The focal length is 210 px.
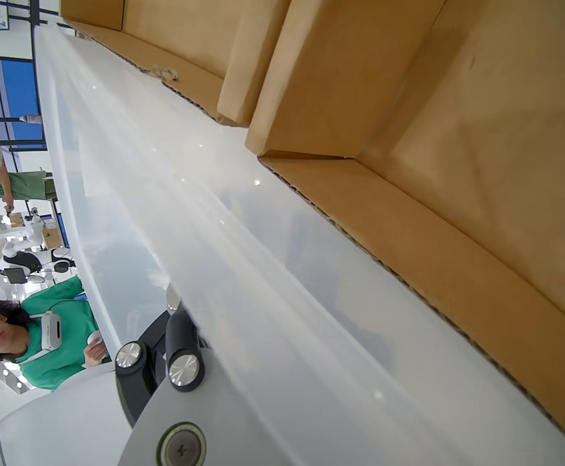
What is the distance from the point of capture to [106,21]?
21.7cm

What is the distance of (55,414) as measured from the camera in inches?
11.61

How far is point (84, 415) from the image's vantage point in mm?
304

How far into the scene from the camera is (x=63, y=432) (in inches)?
11.03

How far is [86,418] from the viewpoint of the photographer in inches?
11.89

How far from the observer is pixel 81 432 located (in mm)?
288

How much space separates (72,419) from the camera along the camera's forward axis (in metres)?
0.30

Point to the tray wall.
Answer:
(220, 246)
